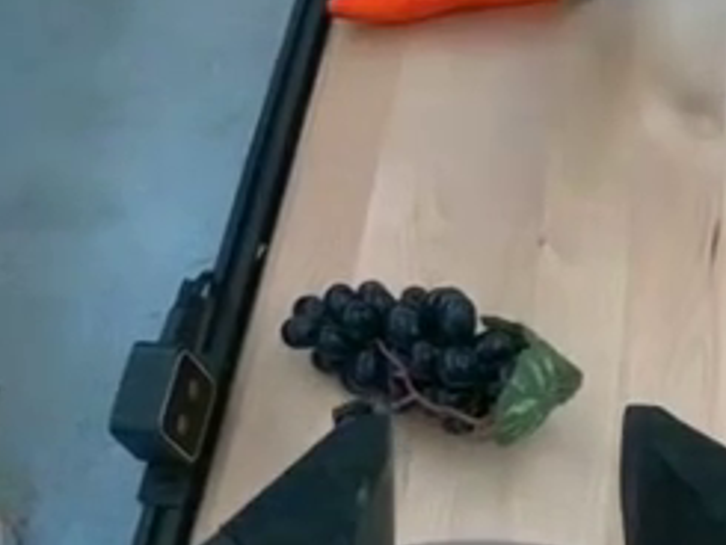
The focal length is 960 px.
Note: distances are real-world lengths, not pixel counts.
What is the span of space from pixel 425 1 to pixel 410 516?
313 millimetres

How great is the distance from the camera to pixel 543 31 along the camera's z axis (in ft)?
1.90

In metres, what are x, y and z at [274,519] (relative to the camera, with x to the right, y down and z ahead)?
(-0.007, 0.020, 0.076)

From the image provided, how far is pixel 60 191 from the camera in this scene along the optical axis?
1.71 metres

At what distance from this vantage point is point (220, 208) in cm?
162.2

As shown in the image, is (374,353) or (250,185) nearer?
(374,353)

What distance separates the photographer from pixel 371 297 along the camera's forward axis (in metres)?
0.46

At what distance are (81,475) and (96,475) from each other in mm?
24

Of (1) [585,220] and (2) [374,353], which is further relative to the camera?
(1) [585,220]

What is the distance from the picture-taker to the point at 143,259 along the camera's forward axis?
5.255 ft

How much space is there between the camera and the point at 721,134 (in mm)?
521

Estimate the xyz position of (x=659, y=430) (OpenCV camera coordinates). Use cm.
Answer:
(3.1, 1.6, 9.6)

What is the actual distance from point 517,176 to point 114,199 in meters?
1.26

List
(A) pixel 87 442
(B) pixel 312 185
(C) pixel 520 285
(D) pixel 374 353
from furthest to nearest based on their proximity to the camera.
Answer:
1. (A) pixel 87 442
2. (B) pixel 312 185
3. (C) pixel 520 285
4. (D) pixel 374 353

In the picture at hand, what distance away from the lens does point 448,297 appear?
1.408 feet

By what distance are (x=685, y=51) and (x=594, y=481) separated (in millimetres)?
266

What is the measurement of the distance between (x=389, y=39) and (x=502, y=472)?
285 millimetres

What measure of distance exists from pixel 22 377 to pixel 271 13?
817mm

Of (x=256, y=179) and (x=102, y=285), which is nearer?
(x=256, y=179)

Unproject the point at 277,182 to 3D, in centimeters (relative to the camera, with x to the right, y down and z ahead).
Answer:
(-4.9, -5.2, 55.7)

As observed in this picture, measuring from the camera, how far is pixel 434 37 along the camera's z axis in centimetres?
59.0

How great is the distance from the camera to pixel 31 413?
4.902 ft

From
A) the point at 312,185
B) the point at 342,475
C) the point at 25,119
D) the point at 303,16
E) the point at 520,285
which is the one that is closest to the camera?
the point at 342,475
